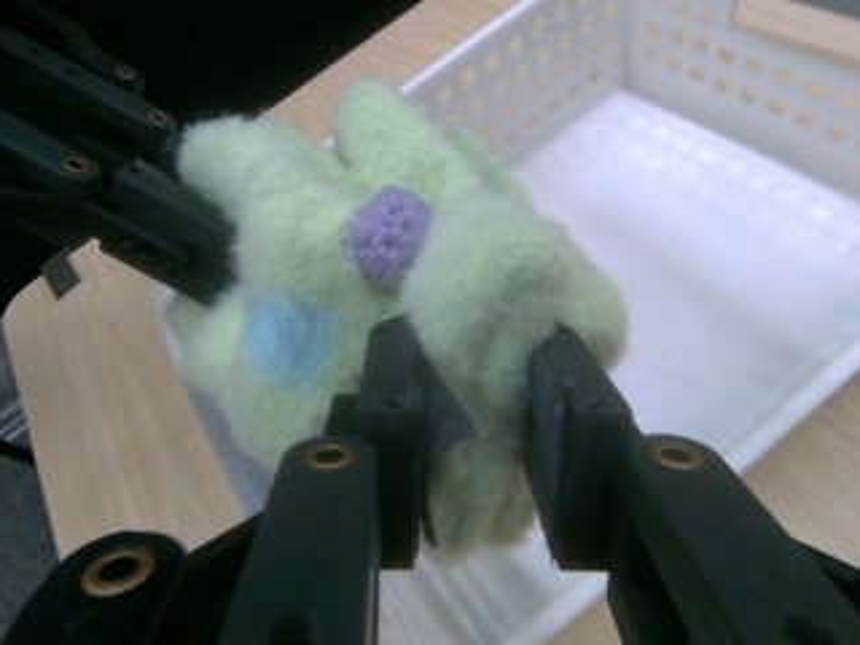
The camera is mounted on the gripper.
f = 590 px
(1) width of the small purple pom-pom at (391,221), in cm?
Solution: 1.1 cm
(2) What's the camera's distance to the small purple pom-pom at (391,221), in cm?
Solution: 9.6 cm
